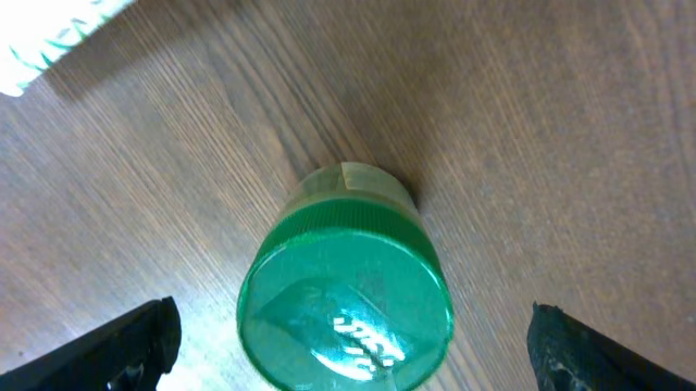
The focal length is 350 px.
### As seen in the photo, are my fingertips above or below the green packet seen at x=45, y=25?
below

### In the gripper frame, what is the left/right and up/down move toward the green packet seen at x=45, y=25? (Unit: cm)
left by 12.0 / up by 7.5

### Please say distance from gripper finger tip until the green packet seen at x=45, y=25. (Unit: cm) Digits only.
16.3

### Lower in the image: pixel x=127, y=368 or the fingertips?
pixel x=127, y=368

